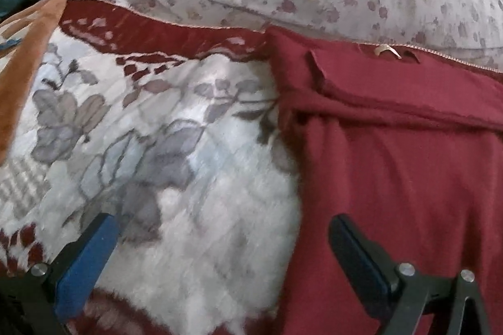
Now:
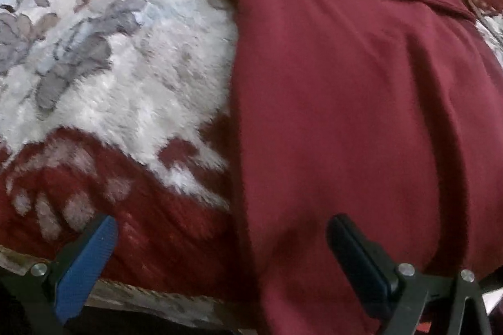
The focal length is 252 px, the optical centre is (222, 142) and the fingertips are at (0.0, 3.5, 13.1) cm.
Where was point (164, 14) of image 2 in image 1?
[221, 162]
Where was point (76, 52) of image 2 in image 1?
[123, 188]
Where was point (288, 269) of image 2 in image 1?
out of view
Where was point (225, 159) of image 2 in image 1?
out of view
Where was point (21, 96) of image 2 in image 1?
[65, 213]
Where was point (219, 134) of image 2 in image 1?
[262, 332]
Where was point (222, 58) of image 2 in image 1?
[278, 251]
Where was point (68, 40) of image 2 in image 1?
[115, 164]
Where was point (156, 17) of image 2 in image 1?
[212, 165]
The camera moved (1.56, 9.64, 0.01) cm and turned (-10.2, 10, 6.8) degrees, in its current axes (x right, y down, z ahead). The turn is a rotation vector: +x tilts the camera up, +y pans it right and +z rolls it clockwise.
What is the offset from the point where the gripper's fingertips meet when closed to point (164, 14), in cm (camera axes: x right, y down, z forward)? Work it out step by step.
Same point in image 1: (221, 162)
Lens distortion: too large to triangulate
Estimated depth: about 19.8 cm
Right of the camera: about -5.2 cm
Down from the camera: about -11.4 cm
Offset = (right, down, depth) - fingertips = (-5.2, -11.4, 19.8) - (0.0, 3.5, 13.1) = (-5.2, -14.9, 6.7) cm
Would the fingertips close on that exact spot? no
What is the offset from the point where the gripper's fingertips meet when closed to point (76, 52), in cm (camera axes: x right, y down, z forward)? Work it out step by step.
Same point in image 1: (123, 188)
Lens distortion: too large to triangulate
Estimated depth: about 17.9 cm
Right of the camera: about -12.6 cm
Down from the camera: about -7.7 cm
Offset = (right, down, depth) - fingertips = (-12.6, -7.7, 17.9) - (0.0, 3.5, 13.1) = (-12.6, -11.2, 4.8) cm
Would the fingertips close on that exact spot? no
